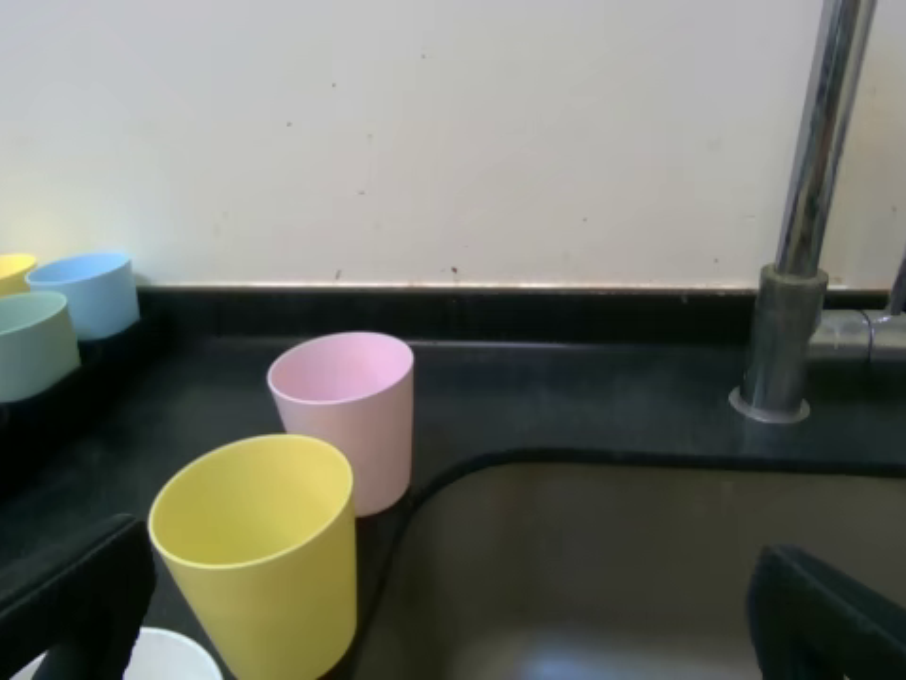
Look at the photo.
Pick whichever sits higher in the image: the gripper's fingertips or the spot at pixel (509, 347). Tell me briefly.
In the image, the spot at pixel (509, 347) appears higher than the gripper's fingertips.
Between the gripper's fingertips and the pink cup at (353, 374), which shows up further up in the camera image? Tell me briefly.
In the camera image, the pink cup at (353, 374) appears further up.
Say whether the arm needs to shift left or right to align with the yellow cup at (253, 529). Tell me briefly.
Left for the yellow cup at (253, 529).
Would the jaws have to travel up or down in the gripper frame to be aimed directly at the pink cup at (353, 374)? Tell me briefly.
Shift down.
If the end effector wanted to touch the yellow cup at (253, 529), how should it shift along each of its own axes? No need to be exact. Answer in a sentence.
Move 9 cm to the left, 11 cm down and 12 cm forward.
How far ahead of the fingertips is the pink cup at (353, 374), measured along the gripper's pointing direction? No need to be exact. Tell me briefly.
Looks like 23 cm.
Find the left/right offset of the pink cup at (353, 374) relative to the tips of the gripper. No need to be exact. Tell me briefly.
About 6 cm to the left, I think.
